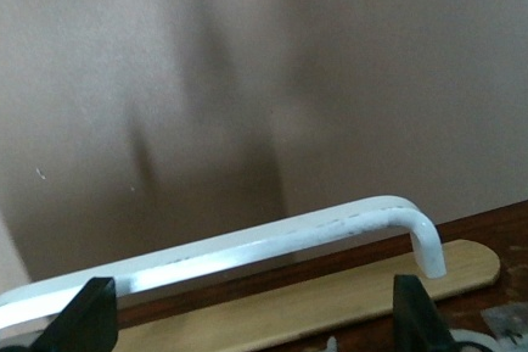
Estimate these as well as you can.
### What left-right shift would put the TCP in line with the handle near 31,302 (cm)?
7.3 cm left

